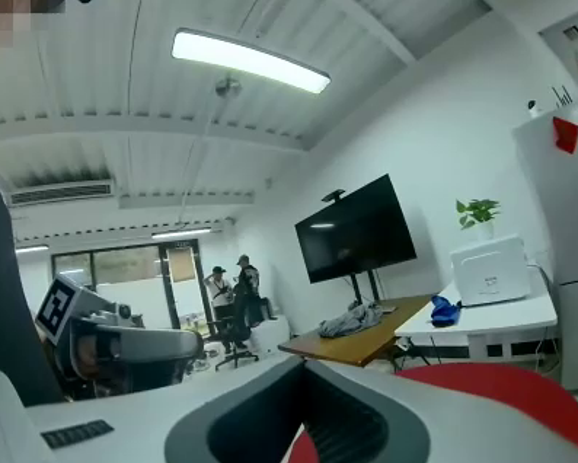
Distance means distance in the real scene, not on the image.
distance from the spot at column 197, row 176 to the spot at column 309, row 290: 2.44 m
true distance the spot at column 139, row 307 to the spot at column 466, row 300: 5.68 m
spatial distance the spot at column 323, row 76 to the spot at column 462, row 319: 1.80 m
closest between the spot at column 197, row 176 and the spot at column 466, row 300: the spot at column 466, row 300
